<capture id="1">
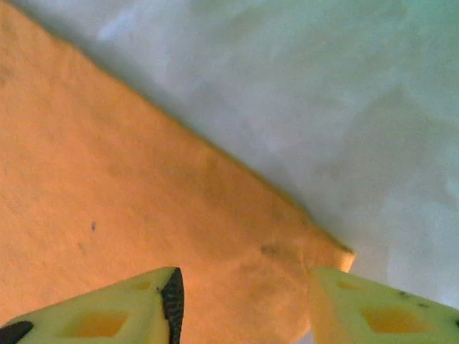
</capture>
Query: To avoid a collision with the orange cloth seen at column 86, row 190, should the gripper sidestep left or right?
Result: right
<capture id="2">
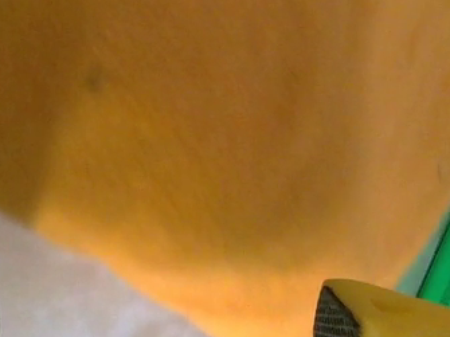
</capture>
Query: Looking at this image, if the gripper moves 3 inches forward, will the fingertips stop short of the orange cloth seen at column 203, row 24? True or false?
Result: false
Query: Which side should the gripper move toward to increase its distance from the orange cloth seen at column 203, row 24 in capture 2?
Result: left
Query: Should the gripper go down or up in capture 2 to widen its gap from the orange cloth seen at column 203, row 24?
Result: down
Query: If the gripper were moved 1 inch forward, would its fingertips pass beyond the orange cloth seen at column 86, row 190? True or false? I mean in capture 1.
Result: false
